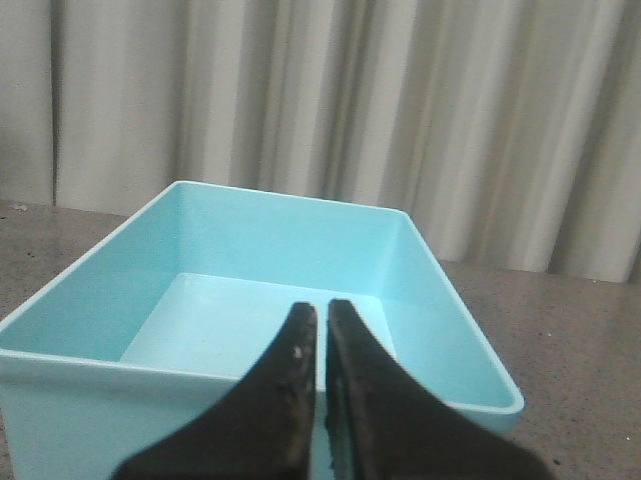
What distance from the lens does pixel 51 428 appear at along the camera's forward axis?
22.0cm

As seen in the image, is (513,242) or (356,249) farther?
(513,242)

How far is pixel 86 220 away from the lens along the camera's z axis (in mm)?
611

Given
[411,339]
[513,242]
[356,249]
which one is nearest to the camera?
[411,339]

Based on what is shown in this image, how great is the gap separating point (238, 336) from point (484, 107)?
1.393 ft

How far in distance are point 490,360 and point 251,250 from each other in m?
0.30

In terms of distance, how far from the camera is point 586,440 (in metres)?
0.37

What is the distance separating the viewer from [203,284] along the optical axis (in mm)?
495

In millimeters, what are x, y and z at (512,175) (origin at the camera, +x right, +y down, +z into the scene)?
(264, -62, 687)

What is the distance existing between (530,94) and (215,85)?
1.341 feet

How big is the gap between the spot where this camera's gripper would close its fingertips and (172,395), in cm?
12.2

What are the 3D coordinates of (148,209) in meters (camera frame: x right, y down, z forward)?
(-0.140, -0.009, 0.401)

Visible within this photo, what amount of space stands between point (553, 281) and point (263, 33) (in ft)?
1.66

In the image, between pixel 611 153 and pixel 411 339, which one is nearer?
pixel 411 339

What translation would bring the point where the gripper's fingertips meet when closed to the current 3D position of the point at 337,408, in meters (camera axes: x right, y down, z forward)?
(0.003, 0.002, -0.025)

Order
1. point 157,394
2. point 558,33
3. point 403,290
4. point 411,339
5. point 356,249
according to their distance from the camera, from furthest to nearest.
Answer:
point 558,33, point 356,249, point 403,290, point 411,339, point 157,394

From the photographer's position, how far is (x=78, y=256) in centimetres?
51.8

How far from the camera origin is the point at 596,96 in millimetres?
633

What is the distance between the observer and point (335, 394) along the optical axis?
0.09 meters

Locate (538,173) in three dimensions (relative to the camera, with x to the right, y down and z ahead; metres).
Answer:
(0.295, -0.063, 0.674)

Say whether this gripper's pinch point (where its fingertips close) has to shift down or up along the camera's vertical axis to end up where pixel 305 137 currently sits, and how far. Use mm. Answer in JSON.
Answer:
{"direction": "up", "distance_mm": 141}

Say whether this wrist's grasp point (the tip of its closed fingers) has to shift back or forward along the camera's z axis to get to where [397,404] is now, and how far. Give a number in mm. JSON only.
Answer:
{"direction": "back", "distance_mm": 47}

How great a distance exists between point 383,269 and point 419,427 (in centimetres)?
45.7

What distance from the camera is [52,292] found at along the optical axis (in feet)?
0.85

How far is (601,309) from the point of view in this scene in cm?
61.1

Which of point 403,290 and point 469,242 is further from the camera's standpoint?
point 469,242
